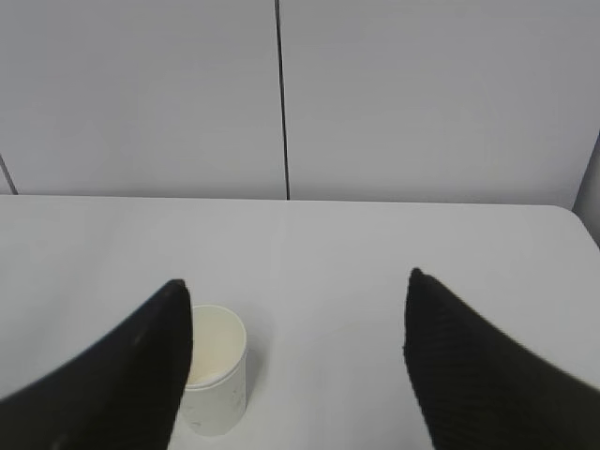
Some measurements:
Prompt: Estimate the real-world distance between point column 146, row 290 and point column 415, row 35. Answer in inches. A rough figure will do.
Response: 16 in

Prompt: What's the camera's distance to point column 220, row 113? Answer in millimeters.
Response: 596 mm

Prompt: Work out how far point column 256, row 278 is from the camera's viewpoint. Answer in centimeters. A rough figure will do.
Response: 52 cm

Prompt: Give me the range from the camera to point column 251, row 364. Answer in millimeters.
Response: 430 mm

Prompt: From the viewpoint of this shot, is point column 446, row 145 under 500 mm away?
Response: No

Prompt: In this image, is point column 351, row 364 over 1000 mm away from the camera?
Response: No

